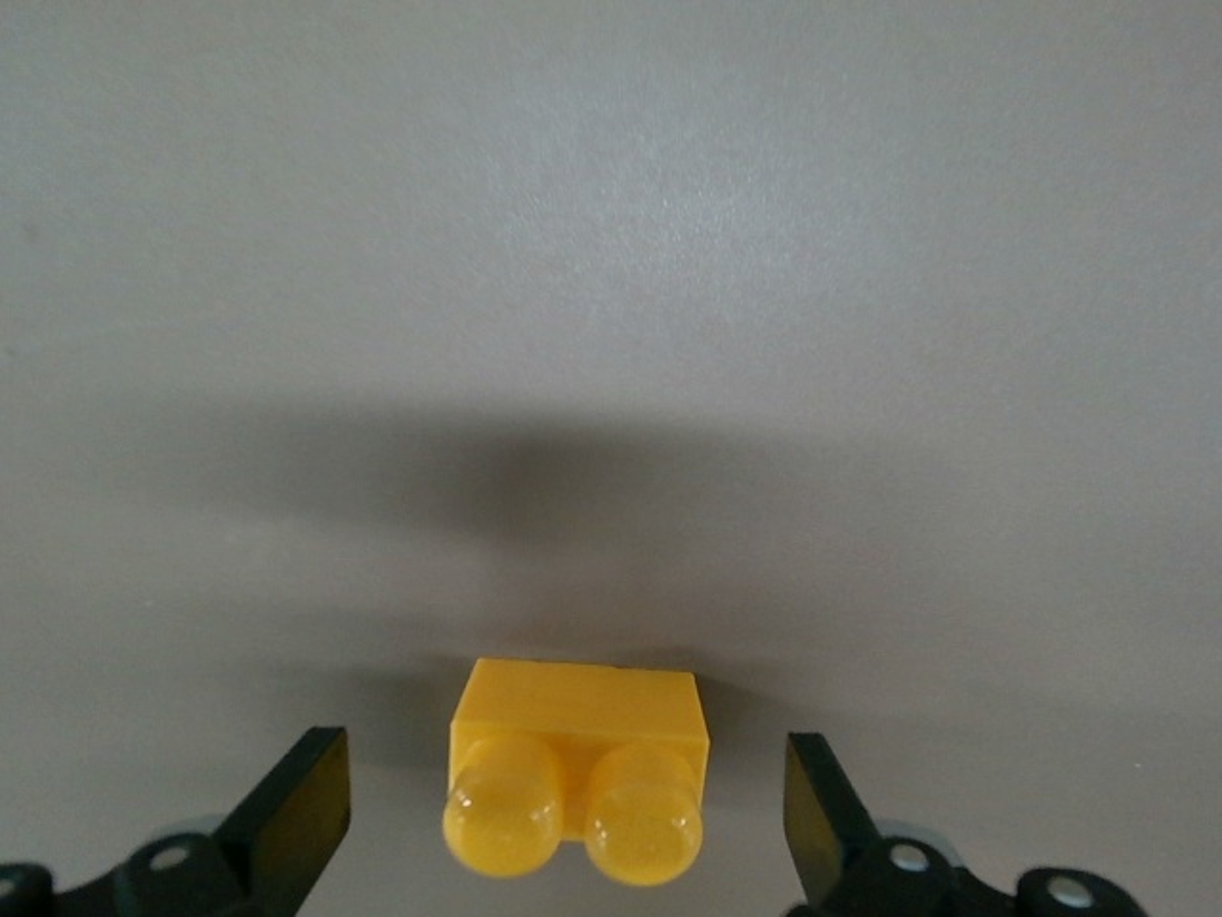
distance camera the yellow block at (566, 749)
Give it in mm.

177 mm

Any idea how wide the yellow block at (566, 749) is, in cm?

6.1 cm

